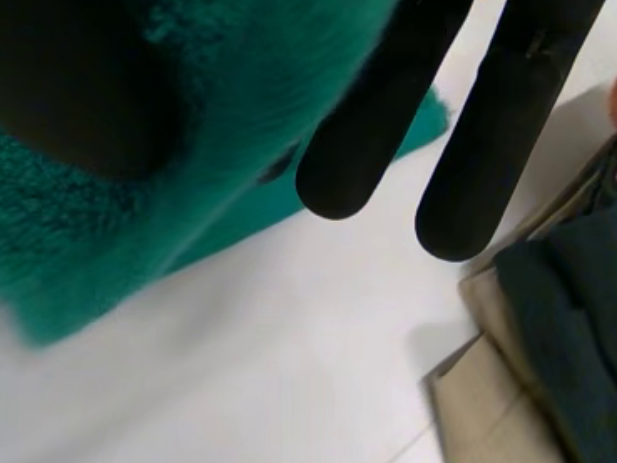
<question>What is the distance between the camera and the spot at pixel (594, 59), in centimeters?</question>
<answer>It's 47.4 centimeters away.</answer>
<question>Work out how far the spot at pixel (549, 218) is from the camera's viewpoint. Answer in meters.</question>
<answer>It's 0.383 meters away.</answer>
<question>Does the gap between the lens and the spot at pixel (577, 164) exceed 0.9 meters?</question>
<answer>No</answer>
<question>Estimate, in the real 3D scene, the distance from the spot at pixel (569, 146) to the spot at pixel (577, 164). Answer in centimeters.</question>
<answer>Roughly 1.3 centimeters.</answer>
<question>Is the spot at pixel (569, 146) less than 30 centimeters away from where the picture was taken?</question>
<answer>No</answer>
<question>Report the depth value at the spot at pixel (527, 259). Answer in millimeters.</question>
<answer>It's 323 millimeters away.</answer>
